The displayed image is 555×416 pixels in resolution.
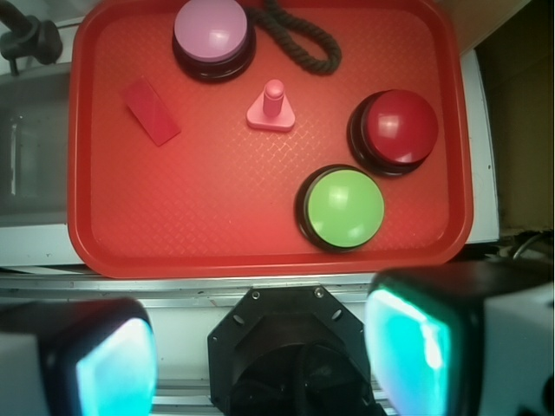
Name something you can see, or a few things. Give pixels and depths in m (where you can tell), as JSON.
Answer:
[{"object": "red wedge", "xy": [150, 112], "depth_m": 0.286}, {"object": "pink-topped button", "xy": [212, 35], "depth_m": 0.261}, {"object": "dark rope", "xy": [326, 44]}, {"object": "red-topped button", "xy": [399, 126], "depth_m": 0.262}, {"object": "green button", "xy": [344, 205], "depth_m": 0.260}, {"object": "orange-red tray", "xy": [217, 235], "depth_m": 0.293}]

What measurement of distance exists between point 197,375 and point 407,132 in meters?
0.317

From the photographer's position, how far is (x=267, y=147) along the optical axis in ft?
0.970

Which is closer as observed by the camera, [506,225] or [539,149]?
[539,149]

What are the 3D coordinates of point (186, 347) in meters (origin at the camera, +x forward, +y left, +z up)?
(0.287, 0.078, -0.139)

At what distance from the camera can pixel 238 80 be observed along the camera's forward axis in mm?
297

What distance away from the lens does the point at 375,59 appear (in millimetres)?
299

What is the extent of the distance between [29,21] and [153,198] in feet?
0.753

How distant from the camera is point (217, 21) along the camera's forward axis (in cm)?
26.0

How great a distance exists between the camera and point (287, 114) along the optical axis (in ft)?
0.935

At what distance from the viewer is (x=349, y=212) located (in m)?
0.261

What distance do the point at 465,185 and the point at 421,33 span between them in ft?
0.575

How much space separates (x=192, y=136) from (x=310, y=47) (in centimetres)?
15.8

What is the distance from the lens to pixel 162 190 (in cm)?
29.3

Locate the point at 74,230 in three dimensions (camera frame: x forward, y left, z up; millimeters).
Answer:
(277, 189, -19)

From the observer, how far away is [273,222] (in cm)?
29.4

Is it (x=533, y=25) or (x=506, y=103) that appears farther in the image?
(x=506, y=103)
